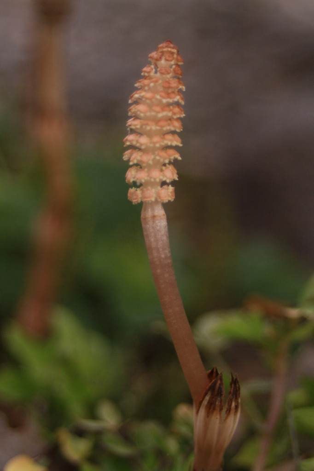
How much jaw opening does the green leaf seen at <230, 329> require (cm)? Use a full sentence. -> For the green leaf seen at <230, 329>, the width is 0.8 cm.
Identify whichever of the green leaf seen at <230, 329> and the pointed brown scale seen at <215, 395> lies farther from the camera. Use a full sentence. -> Depth comparison of the green leaf seen at <230, 329> and the pointed brown scale seen at <215, 395>: the farther is the green leaf.
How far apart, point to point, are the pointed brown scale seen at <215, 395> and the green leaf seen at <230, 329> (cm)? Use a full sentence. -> In the real scene, the pointed brown scale seen at <215, 395> and the green leaf seen at <230, 329> are separated by 4.0 cm, point to point.
